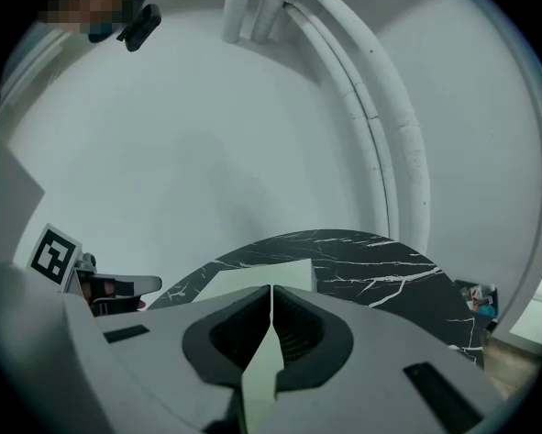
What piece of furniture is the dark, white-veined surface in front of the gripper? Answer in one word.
Table
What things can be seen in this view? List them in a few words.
Gripper, marbled table, white pipes, square marker, wall
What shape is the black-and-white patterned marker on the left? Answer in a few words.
It is square.
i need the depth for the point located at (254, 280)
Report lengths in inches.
9.5in
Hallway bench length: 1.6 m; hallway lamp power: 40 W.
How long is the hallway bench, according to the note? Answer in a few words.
1.6 m
